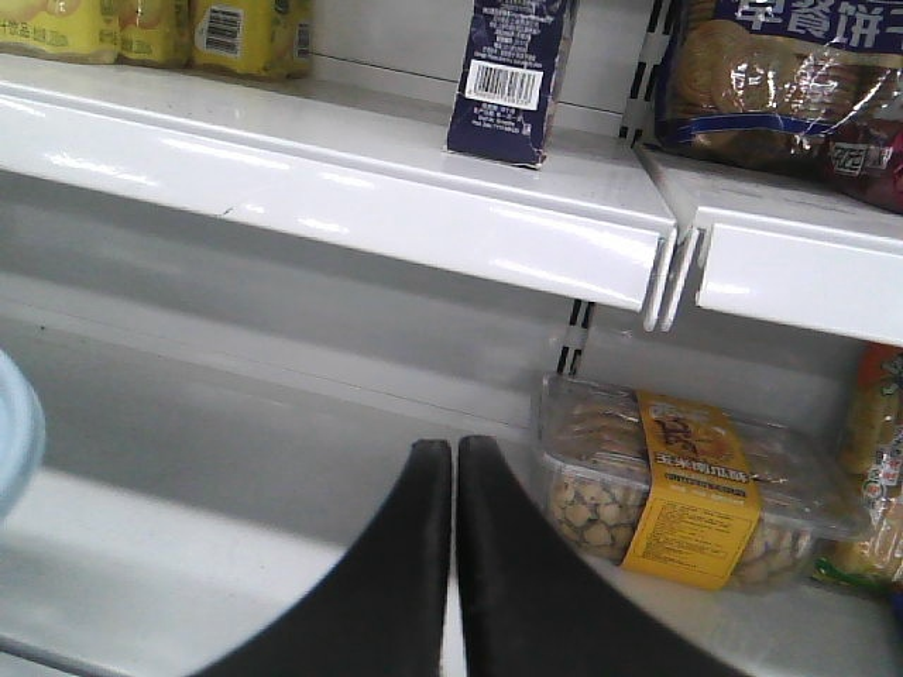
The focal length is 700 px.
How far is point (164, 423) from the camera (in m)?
0.61
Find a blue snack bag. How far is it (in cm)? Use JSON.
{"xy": [782, 85], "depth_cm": 43.6}
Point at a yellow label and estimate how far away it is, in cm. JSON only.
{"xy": [693, 487], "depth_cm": 47.5}
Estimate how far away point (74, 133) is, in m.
0.27
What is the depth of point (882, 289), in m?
0.23
